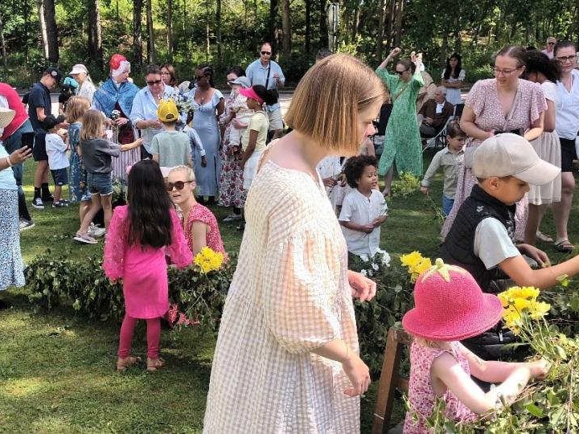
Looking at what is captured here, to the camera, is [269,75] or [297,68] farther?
[297,68]

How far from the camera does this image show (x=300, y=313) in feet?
6.68

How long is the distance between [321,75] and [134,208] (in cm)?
267

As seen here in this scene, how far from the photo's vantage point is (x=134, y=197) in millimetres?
4540

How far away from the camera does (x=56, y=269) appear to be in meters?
5.60

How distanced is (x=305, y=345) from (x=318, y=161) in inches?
22.0

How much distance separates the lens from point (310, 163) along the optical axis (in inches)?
86.2

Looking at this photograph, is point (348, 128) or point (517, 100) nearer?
point (348, 128)

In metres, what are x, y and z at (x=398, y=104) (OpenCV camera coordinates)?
(1.50, -1.55, 10.29)

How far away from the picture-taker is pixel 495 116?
5.88m

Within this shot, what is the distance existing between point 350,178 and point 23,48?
36736 mm

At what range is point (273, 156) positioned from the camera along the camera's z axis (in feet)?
7.10

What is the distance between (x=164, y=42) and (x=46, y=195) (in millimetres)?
29861

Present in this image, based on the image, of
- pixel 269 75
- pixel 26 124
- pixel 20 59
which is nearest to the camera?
pixel 26 124

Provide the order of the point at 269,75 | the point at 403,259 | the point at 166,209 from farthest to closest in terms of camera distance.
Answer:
the point at 269,75 > the point at 166,209 > the point at 403,259

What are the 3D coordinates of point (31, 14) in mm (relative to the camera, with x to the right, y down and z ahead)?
(-13783, -10822, 38562)

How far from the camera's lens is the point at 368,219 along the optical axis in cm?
586

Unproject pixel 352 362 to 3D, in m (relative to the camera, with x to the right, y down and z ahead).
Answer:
(0.18, 0.42, 2.15)

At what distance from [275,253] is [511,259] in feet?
4.78

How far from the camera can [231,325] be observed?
90.2 inches

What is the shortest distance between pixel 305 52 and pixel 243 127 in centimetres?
2487

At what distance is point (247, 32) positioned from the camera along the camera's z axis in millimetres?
37095
